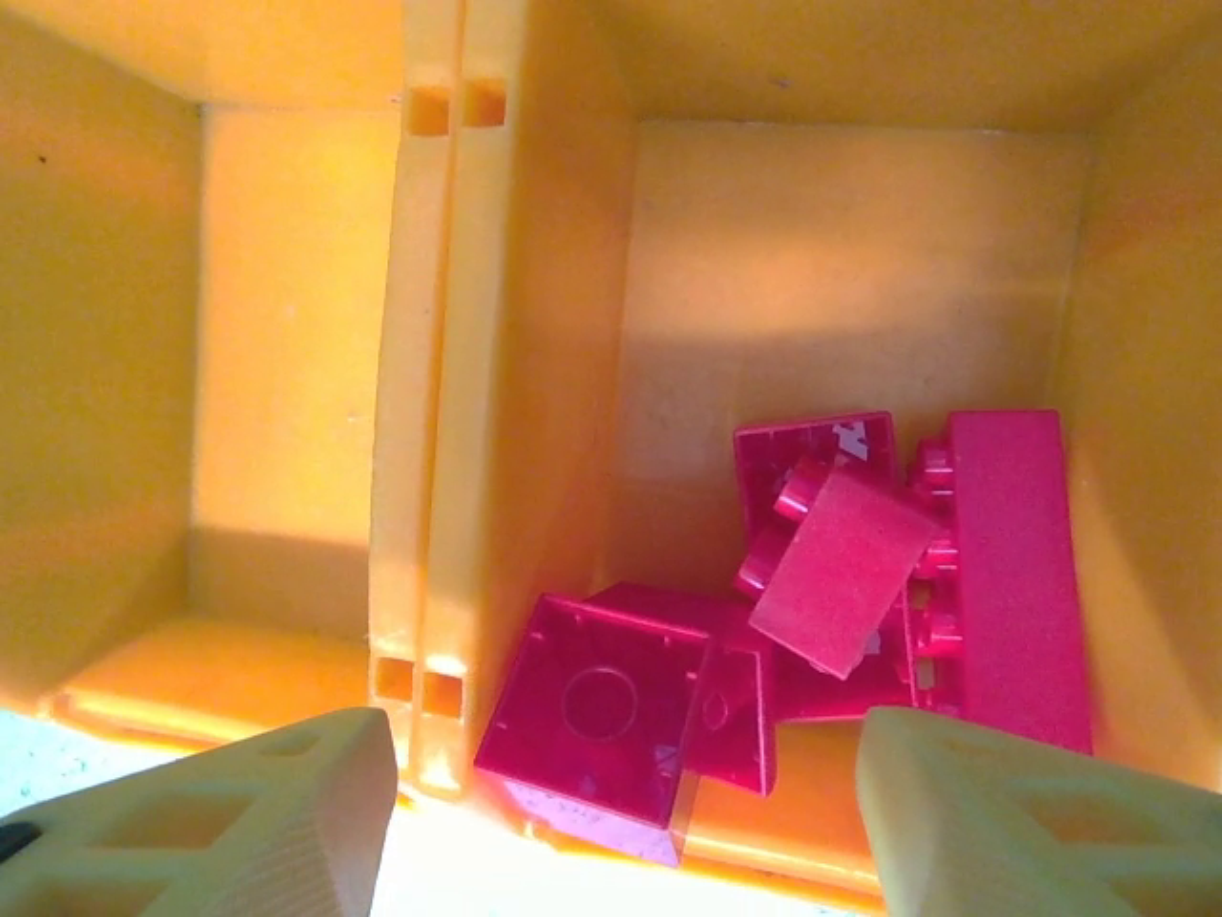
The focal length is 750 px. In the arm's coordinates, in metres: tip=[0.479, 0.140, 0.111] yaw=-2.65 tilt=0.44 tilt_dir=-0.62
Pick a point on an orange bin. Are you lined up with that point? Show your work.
Orange bin: at (401, 304)
Where the gripper would land: (666, 656)
Error right in the image ≈ -0.037 m
Error up in the image ≈ 0.057 m
Image right, in the arm's axes = (cos(yaw), sin(yaw)) = (cos(-2.65), sin(-2.65)) = (-0.882, -0.472)
Image up, in the arm's axes = (-sin(yaw), cos(yaw)) = (0.472, -0.882)
Move = error right * image right + error up * image up = -0.037 * (-0.882, -0.472) + 0.057 * (0.472, -0.882) = (0.060, -0.033) m
Target = tip + move = (0.479, 0.140) + (0.060, -0.033) = (0.539, 0.107) m
Length of the move = sqrt(0.060^2 + (-0.033)^2) = 0.068 m
Lined up (within 0.02 m)? 0.068 >= 0.02, so no
